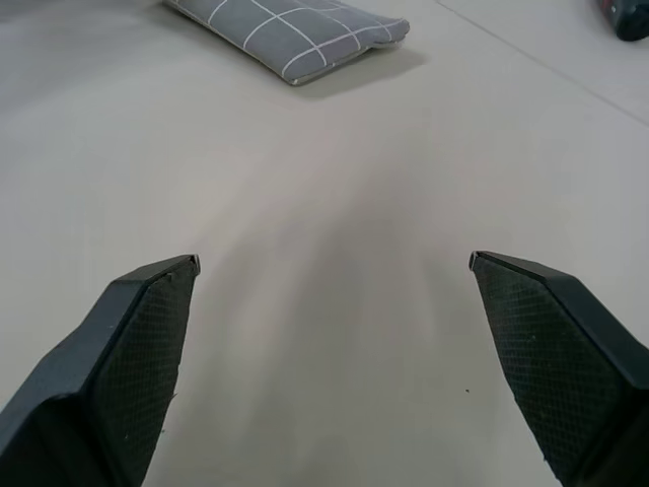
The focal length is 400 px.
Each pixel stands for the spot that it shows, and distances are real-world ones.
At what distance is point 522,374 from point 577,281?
0.022 meters

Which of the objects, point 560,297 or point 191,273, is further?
point 191,273

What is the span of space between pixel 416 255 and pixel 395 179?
1.80 inches

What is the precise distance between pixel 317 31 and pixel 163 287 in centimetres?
20.0

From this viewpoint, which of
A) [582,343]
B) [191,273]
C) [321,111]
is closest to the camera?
[582,343]

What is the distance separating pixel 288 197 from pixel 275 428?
0.095m

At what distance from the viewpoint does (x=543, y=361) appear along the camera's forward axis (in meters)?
0.073

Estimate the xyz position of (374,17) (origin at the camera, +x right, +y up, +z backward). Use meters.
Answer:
(0.036, 0.144, -0.254)

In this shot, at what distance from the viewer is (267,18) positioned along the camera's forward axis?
0.758 ft

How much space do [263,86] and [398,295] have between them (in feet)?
0.482

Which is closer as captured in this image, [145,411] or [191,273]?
[145,411]

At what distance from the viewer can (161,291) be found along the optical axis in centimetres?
7.8

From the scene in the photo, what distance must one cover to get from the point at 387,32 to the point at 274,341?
0.209 m

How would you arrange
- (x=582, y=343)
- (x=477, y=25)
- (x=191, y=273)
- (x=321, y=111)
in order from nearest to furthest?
1. (x=582, y=343)
2. (x=191, y=273)
3. (x=321, y=111)
4. (x=477, y=25)

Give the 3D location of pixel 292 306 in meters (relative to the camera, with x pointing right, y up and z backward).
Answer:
(-0.009, -0.023, -0.143)

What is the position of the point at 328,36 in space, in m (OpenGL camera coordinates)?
(0.005, 0.119, -0.228)

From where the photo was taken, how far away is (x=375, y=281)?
0.154 m

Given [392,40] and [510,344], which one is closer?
[510,344]

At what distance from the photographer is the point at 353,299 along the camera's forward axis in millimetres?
148

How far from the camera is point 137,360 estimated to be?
6.7 cm

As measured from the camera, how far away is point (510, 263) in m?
0.086

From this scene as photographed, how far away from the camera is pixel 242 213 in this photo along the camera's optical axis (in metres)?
0.167

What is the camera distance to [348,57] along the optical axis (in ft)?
0.775
